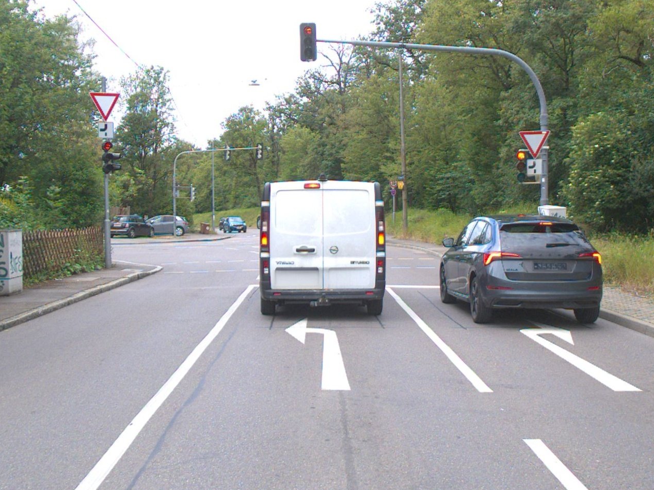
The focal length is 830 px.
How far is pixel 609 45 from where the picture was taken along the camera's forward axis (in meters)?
29.6

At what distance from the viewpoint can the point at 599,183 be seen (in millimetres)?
26039

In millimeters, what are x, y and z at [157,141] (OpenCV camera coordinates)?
(-14752, -8642, 72401)

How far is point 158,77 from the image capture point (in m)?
73.0

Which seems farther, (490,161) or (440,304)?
(490,161)

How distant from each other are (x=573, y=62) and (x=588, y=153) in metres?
6.47

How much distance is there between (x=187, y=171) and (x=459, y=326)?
65728 millimetres

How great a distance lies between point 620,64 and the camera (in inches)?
1179

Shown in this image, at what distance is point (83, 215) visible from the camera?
885 inches

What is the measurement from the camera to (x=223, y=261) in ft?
87.5

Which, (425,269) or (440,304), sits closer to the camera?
(440,304)

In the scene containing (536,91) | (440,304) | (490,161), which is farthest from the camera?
(490,161)

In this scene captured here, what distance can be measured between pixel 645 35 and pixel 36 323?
74.8 ft

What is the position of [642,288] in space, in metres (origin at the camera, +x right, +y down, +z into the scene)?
(5.65, 0.74, 14.94)

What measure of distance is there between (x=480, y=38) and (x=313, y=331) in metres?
29.7

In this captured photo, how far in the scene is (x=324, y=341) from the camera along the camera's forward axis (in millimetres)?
9964

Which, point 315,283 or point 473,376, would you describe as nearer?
point 473,376

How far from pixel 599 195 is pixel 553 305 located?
1624 cm

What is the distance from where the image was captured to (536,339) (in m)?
10.1

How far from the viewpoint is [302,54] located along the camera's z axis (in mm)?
22538

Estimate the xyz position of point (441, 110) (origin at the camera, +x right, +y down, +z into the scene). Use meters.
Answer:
(6.68, -7.50, 48.42)

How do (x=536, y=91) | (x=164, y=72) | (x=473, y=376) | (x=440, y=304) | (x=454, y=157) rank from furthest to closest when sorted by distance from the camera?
(x=164, y=72), (x=454, y=157), (x=536, y=91), (x=440, y=304), (x=473, y=376)

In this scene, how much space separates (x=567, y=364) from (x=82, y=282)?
11.9m
